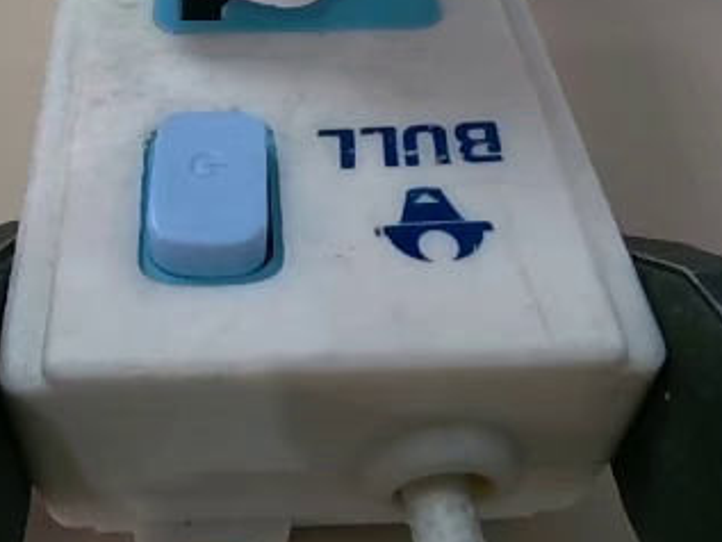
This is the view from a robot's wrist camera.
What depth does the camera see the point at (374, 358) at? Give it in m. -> about 0.073 meters
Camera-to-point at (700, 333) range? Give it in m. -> about 0.076 meters
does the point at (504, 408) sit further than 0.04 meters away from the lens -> yes
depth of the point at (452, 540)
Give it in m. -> about 0.083 meters
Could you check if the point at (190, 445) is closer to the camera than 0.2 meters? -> yes
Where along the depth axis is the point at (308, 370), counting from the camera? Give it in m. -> about 0.072 meters
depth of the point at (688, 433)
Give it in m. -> about 0.078 meters
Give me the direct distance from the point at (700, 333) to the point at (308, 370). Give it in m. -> about 0.031 meters
